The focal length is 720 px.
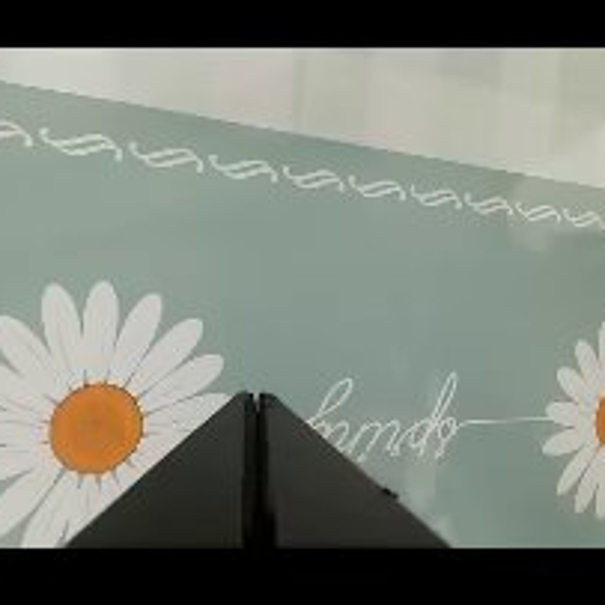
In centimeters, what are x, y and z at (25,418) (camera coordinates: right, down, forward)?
(-10.9, 4.6, 27.5)

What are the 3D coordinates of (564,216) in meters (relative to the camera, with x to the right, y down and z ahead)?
(0.145, -0.048, 0.405)

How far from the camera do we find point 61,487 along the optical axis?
0.934 feet

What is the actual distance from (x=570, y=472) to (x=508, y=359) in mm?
89

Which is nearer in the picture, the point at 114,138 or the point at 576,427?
the point at 114,138

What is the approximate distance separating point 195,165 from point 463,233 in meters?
0.15

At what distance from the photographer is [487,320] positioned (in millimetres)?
385

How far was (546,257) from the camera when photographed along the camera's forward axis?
1.318ft

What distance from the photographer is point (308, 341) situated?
33.4cm

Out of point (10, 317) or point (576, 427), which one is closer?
point (10, 317)

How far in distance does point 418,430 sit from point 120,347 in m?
0.16

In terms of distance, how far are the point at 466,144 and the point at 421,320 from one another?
92 mm

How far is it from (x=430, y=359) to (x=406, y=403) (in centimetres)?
2.6

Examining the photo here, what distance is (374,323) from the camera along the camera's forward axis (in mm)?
350

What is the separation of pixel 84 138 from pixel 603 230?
296 millimetres

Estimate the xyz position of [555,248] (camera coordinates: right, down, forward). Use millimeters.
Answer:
(140, -30, 404)

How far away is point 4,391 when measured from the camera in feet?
0.89

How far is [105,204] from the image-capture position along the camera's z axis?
28.4 centimetres

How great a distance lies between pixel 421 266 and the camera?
36.1cm

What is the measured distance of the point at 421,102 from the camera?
0.35 meters
